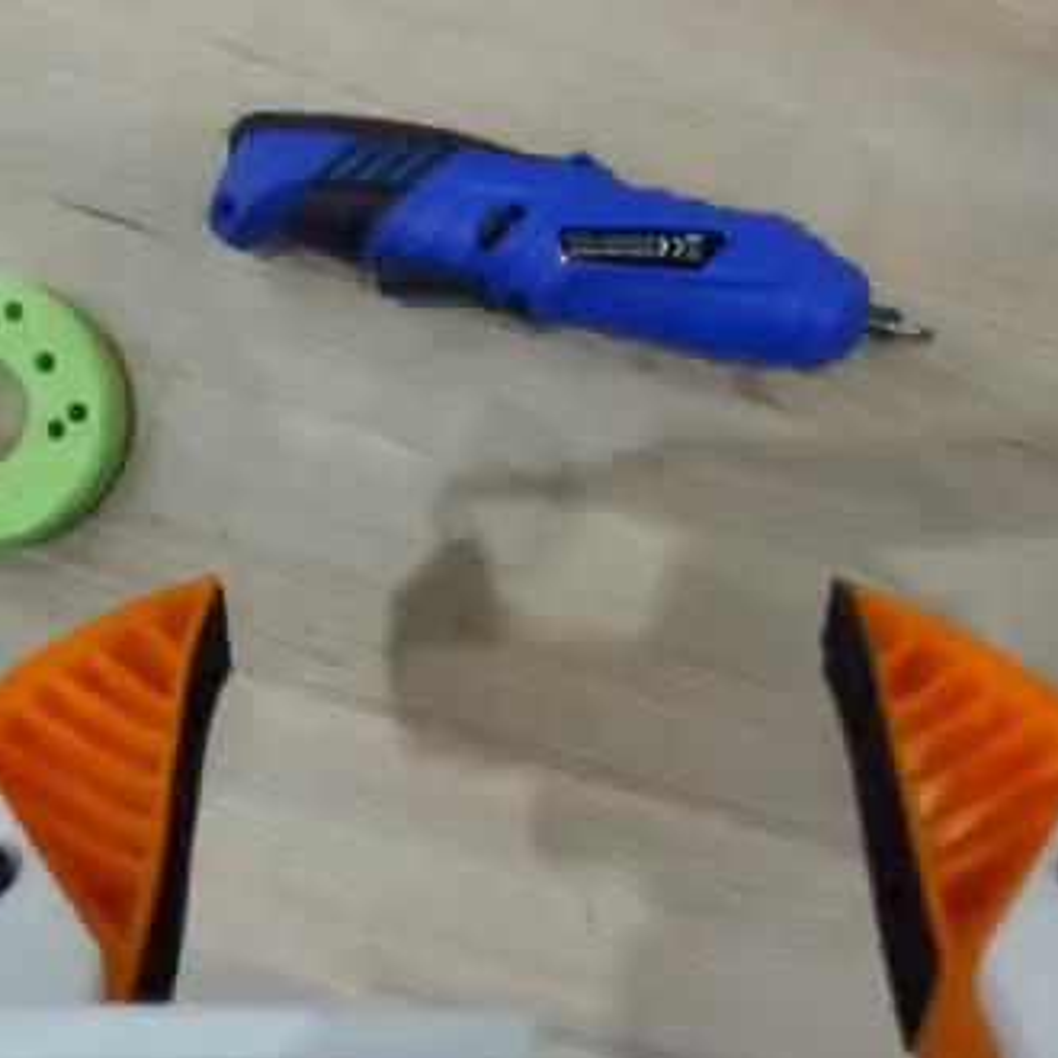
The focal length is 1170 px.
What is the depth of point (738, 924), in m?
0.40
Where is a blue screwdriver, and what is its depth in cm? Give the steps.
Pixel: (543, 238)
Opposite edges: (223, 171), (874, 302)
Apparent size = √((874 - 223)² + (302 - 171)²) = 664 px
Actual size ≈ 20.2 cm
Distance from the camera = focal length × actual size / apparent size = 1170 × 20.2 / 664 = 35.6 cm
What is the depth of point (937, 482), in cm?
39.3
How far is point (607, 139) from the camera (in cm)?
39.0
